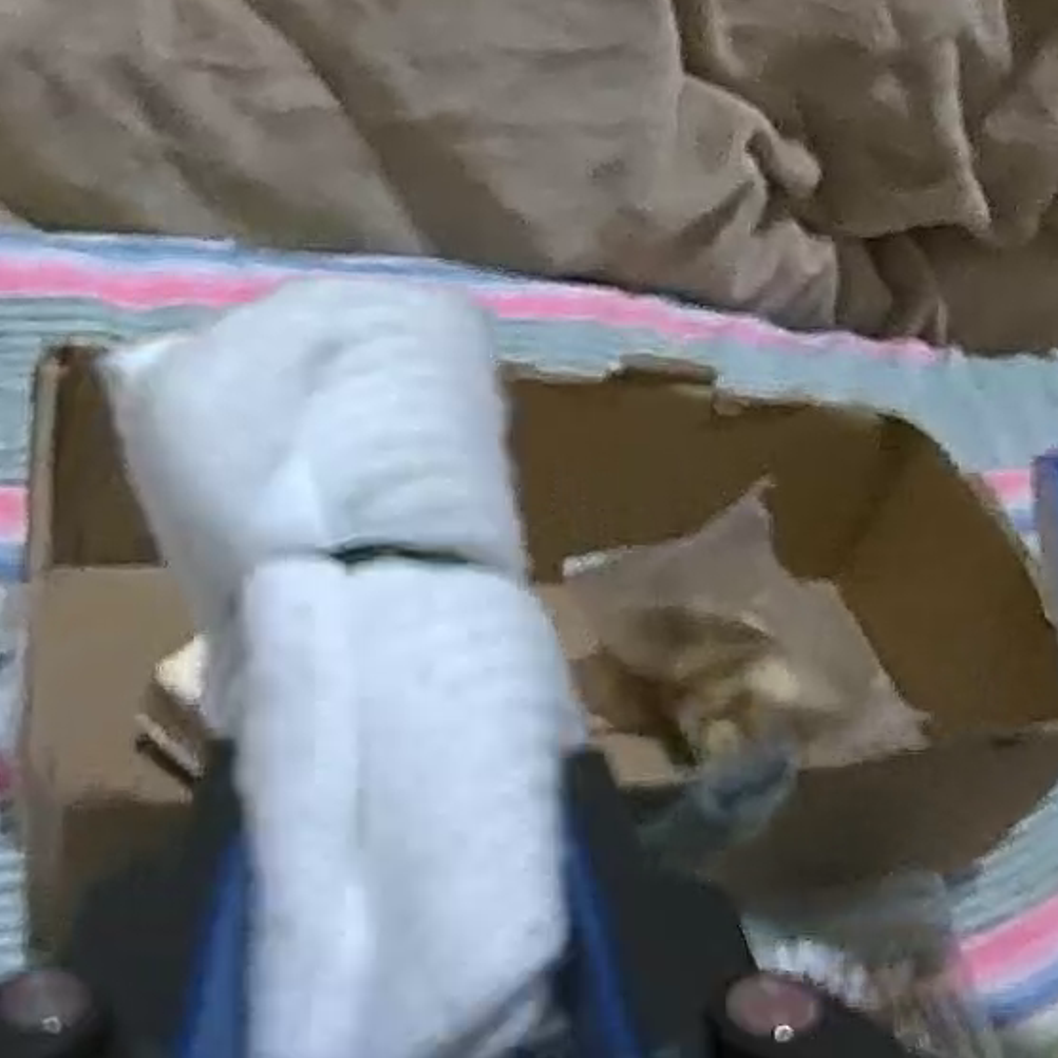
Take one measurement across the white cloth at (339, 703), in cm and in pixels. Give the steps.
Actual span ~ 3.4 cm
Endpoints: (216, 725), (562, 665)
Apparent span = sqrt((562 - 216)**2 + (725 - 665)**2) = 351 px
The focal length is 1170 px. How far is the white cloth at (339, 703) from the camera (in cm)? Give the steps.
Distance from the camera = focal length * actual span / apparent span = 1170 * 3.4 / 351 = 11.3 cm
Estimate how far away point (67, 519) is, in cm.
28.2
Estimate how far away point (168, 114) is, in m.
0.386
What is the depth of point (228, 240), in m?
0.407
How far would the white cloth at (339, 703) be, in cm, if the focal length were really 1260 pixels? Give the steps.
Distance from the camera = focal length * actual span / apparent span = 1260 * 3.4 / 351 = 12.2 cm
